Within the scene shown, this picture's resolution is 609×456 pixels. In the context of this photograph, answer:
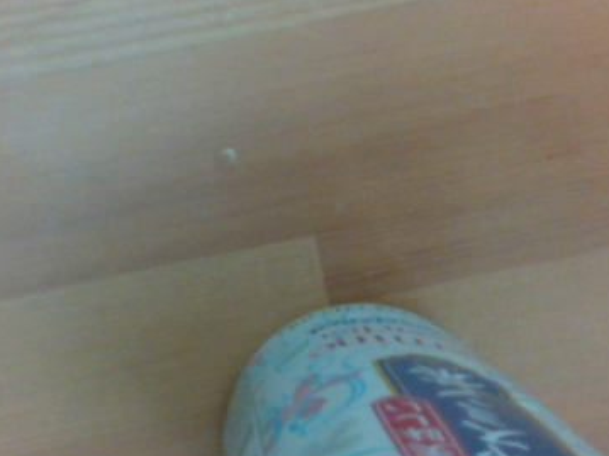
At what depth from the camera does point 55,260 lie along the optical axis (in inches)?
8.52

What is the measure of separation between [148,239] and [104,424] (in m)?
0.041

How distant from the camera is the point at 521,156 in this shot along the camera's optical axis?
22.5cm

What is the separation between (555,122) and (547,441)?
10.3 cm

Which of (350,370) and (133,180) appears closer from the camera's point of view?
(350,370)

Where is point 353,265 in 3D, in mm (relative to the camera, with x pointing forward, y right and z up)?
(223, 11, -8)

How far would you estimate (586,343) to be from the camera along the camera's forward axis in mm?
230

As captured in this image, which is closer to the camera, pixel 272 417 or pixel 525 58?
pixel 272 417

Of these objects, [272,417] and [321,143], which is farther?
[321,143]

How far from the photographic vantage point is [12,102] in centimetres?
21.2

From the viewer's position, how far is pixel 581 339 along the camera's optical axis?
0.755 ft

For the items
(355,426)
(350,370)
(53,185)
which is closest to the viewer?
(355,426)

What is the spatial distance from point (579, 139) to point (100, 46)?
4.09 inches

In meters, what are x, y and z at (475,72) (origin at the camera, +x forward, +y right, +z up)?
(0.222, 0.036, 0.033)

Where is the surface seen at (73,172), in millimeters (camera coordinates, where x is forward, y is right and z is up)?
(215, -49, 12)

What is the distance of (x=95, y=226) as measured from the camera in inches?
8.53

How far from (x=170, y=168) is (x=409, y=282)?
0.187ft

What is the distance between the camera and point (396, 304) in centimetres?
22.5

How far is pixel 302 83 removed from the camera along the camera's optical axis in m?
0.218

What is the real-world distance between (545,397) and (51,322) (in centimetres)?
10.8

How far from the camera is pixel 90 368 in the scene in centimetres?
22.0

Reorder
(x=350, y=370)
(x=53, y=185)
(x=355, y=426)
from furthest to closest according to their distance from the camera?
(x=53, y=185)
(x=350, y=370)
(x=355, y=426)

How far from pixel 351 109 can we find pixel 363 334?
0.053m
